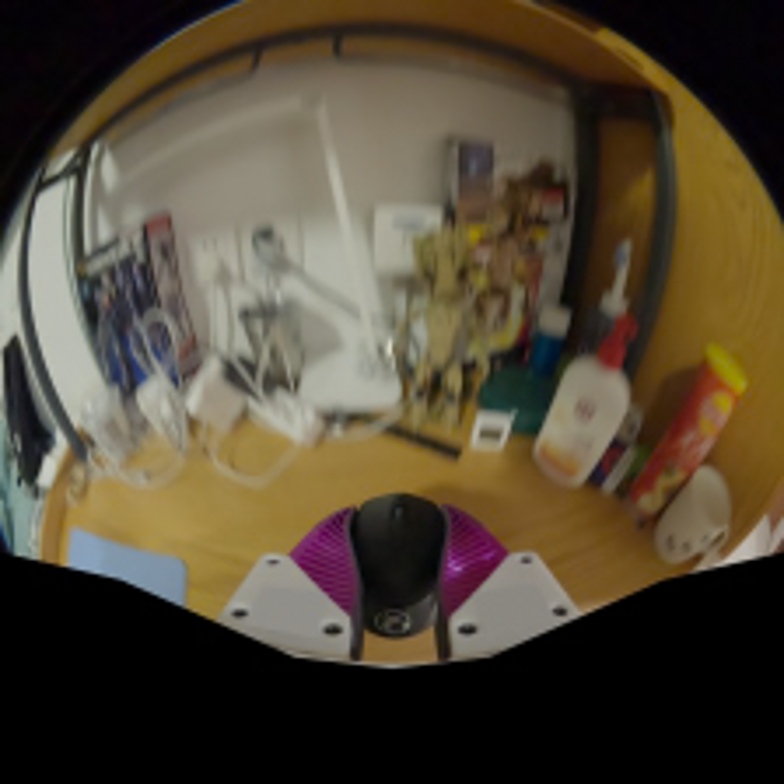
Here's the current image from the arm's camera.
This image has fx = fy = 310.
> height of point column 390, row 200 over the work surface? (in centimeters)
26.2 cm
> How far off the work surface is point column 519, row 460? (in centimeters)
0.0 cm
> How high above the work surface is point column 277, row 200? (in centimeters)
27.8 cm
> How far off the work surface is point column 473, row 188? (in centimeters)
28.7 cm
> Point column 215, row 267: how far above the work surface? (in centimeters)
19.3 cm
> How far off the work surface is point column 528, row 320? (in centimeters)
9.4 cm
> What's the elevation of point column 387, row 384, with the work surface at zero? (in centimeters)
1.6 cm
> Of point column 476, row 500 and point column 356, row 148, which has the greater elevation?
point column 356, row 148
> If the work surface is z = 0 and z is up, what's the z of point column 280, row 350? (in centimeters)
7.8 cm
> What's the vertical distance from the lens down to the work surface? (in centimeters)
27.8 cm
